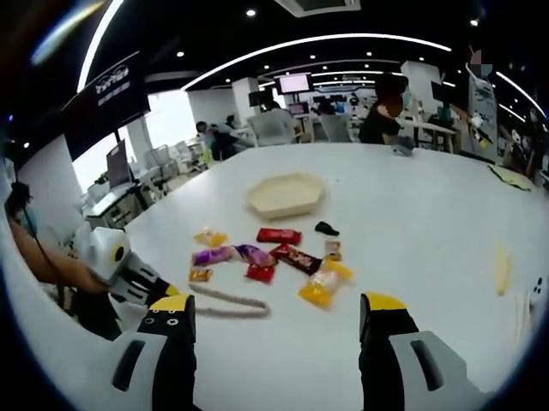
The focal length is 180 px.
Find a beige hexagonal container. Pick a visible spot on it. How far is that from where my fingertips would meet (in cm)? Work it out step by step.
Where the fingertips would meet: at (292, 286), depth ≈ 12.8 cm
Beige hexagonal container: at (288, 194), depth ≈ 48.8 cm
Ahead = object depth - fingertip depth = 48.8 - 12.8 = 36.0 cm
Right of the fingertips ≈ 1.8 cm
Down from the fingertips ≈ -10.2 cm
Straight-line distance = √(ahead² + right² + down²) = √(36.0² + 1.8² + (-10.2)²) = 37.5 cm
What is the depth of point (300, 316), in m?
0.204
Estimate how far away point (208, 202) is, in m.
0.564
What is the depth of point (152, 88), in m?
3.129
